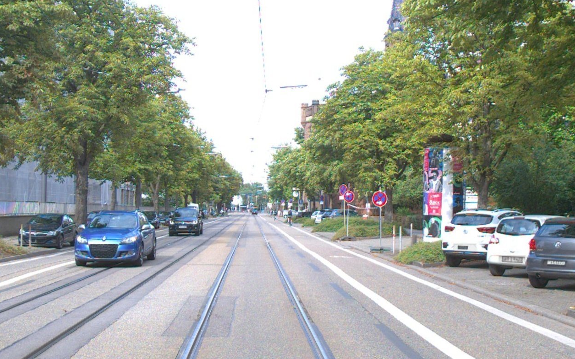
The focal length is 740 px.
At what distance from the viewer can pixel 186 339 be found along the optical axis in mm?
8588

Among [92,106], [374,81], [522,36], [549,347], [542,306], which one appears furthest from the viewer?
[374,81]

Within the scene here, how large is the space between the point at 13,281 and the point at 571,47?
1334 cm

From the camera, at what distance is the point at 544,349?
28.6 ft

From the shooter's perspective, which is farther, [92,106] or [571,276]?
[92,106]

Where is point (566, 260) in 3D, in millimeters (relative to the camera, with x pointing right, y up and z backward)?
(5514, -1532, -14838)

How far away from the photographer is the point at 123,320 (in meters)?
10.0

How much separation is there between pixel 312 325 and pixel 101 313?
3.16 m

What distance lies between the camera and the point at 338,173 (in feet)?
222

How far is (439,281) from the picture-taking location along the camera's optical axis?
1728 centimetres

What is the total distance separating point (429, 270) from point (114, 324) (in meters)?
12.2

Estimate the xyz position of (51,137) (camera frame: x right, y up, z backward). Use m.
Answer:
(-10.53, 1.79, -32.71)

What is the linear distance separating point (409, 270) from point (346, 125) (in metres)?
23.8

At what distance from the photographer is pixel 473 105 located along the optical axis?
24222mm

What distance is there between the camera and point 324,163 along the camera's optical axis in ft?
231

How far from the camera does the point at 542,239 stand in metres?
15.3

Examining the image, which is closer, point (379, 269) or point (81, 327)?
point (81, 327)

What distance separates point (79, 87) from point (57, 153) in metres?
3.74

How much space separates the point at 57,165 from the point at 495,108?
65.4ft

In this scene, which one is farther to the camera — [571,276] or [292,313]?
[571,276]

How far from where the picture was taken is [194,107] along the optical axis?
6570 centimetres

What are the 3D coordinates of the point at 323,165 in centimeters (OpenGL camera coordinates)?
(340, 121, -7002)

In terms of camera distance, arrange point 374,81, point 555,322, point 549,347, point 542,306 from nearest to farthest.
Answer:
point 549,347, point 555,322, point 542,306, point 374,81
